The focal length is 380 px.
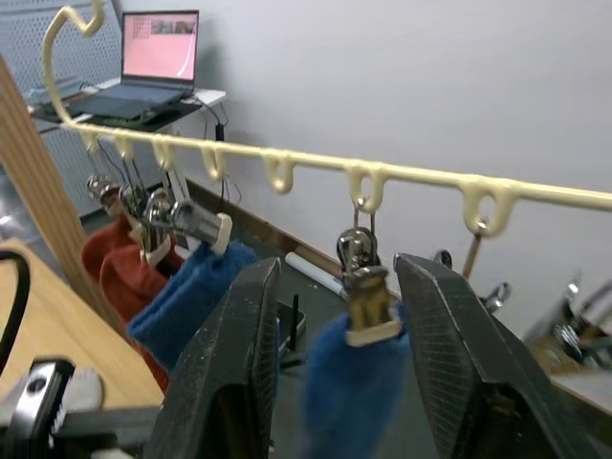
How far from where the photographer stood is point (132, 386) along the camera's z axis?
341 millimetres

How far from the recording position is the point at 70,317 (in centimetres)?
41.9

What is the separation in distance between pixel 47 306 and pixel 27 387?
0.364 metres

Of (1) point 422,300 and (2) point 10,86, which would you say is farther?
(2) point 10,86

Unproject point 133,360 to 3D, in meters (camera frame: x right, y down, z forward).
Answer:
(-0.172, 0.132, 0.365)

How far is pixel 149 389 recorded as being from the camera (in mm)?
339

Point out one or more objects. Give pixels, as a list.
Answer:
- desk (212, 96)
- laptop (157, 50)

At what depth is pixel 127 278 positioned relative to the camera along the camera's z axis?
0.225 m

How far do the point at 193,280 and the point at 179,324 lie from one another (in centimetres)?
2.8

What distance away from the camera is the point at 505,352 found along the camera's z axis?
6.3 cm

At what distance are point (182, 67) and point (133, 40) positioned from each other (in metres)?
0.241

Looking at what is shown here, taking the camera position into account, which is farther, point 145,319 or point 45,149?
point 45,149

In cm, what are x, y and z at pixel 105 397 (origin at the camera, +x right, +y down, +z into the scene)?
(-18.2, 15.4, 33.3)

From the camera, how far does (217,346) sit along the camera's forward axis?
67mm

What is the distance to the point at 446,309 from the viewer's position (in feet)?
0.238

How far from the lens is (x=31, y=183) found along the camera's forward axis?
0.462 metres

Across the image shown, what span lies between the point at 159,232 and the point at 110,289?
0.181ft

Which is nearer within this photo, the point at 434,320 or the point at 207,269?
the point at 434,320
